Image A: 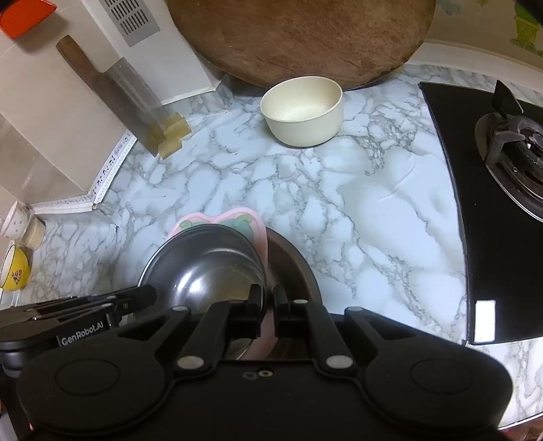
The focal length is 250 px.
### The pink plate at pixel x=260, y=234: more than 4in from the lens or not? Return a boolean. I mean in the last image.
True

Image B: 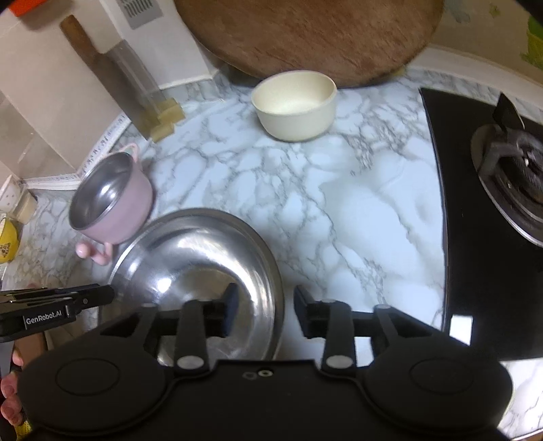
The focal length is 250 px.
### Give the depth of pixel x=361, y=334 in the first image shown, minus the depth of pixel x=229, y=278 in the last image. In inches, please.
-4.8in

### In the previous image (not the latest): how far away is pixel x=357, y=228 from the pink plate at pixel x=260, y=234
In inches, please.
~5.0in

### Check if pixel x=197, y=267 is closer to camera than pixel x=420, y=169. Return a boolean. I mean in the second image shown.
True

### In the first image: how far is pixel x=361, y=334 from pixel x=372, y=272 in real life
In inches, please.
~6.7in

